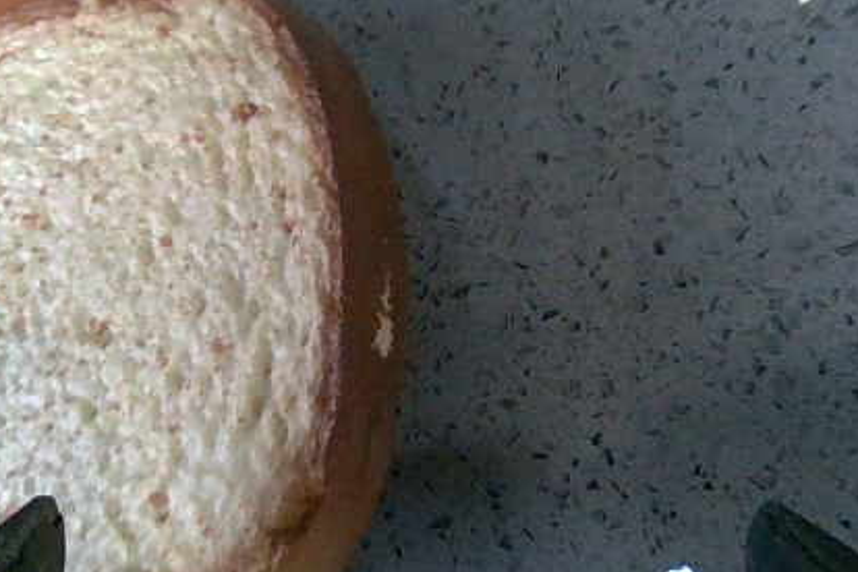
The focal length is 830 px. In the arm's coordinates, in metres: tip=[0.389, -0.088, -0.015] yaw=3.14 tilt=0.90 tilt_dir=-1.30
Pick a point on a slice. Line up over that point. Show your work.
Slice: at (92, 266)
Where the gripper would land: (465, 552)
Error right in the image ≈ -0.053 m
Error up in the image ≈ 0.043 m
Image right, in the arm's axes = (cos(yaw), sin(yaw)) = (cos(3.14), sin(3.14)) = (-1.000, 0.002)
Image up, in the arm's axes = (-sin(yaw), cos(yaw)) = (-0.002, -1.000)
Move = error right × image right + error up × image up = -0.053 × (-1.000, 0.002) + 0.043 × (-0.002, -1.000) = (0.053, -0.043) m
New position = tip + move = (0.389, -0.088) + (0.053, -0.043) = (0.442, -0.131) m
Length of the move = √(0.053² + (-0.043)²) = 0.068 m
Already lined up (within 0.02 m)? 0.068 ≥ 0.02, so no
